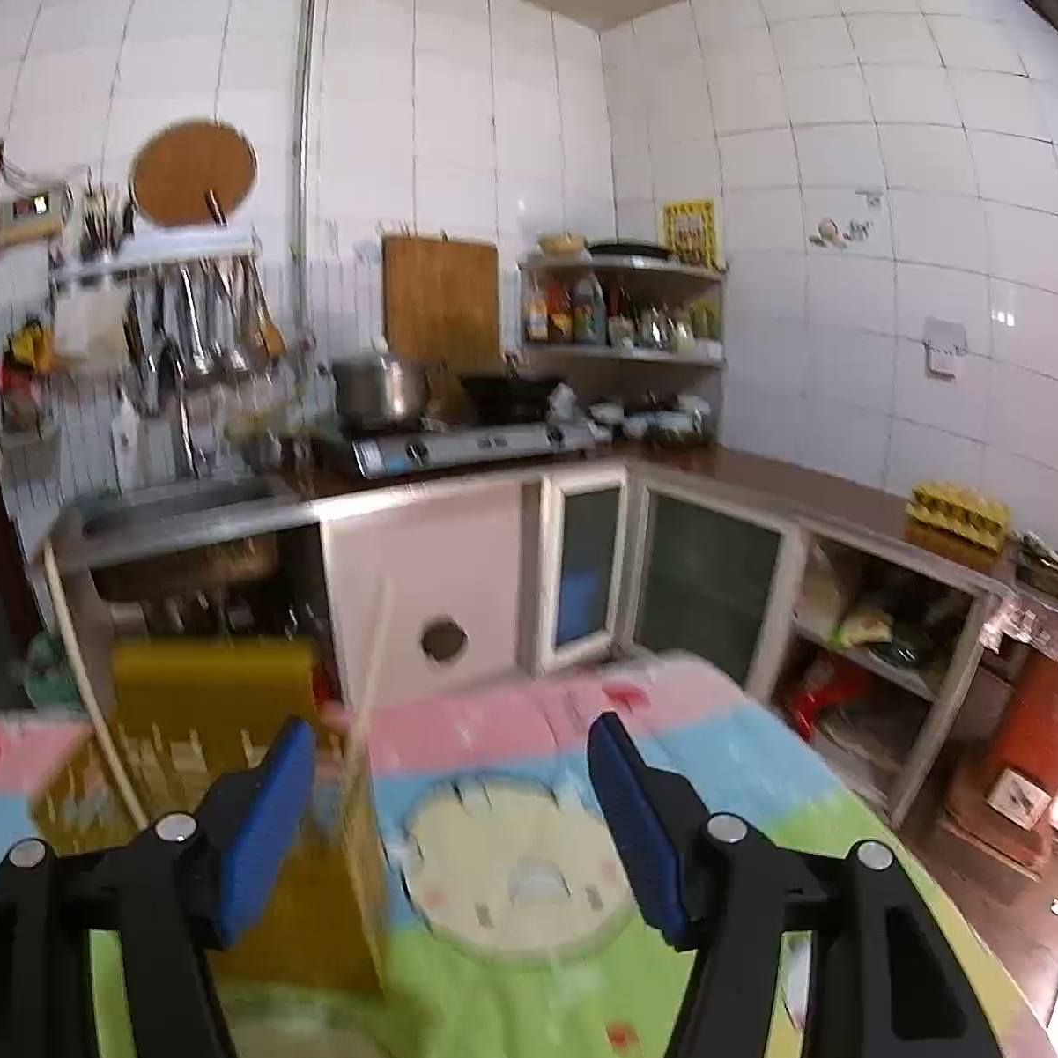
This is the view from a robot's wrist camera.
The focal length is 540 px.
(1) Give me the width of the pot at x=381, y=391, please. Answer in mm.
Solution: About 229 mm
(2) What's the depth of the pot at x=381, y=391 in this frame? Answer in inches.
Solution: About 49.0 in
